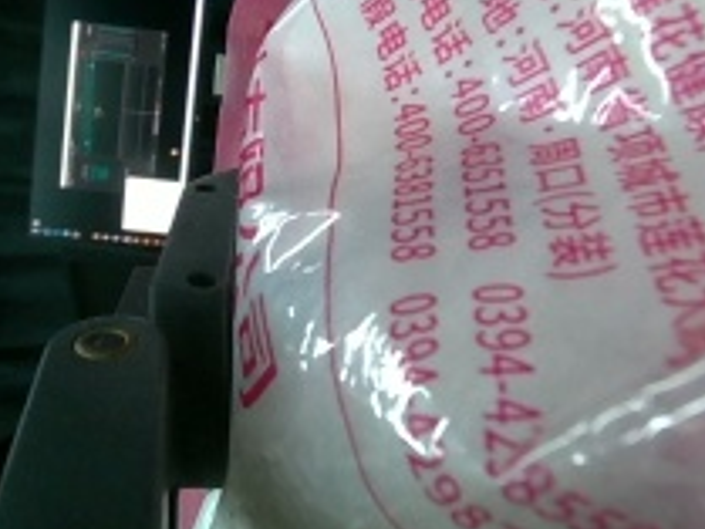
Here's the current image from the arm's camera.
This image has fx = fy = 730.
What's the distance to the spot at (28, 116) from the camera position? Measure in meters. 2.013
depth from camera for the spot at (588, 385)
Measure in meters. 0.067
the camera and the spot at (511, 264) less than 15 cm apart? yes
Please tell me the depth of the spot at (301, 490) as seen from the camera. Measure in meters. 0.077
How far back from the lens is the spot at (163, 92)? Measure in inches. 68.6
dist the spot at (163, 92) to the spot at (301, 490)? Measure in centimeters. 178.4
